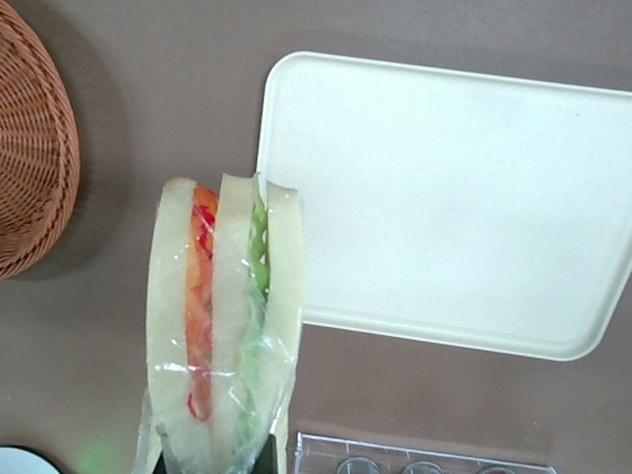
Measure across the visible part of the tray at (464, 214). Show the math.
True size ≈ 26.7 cm
Opposite edges: (443, 343), (476, 74)
Apparent size = √((476 − 443)² + (343 − 74)²) = 271 px
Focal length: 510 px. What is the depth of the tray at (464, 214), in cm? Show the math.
Distance = focal length × true size ÷ apparent size = 510 × 26.7 ÷ 271 = 50.2 cm
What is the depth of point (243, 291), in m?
0.131
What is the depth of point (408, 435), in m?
0.606
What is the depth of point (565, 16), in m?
0.426
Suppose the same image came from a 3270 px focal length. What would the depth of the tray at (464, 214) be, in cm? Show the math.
Distance = focal length × true size ÷ apparent size = 3270 × 26.7 ÷ 271 = 322.2 cm
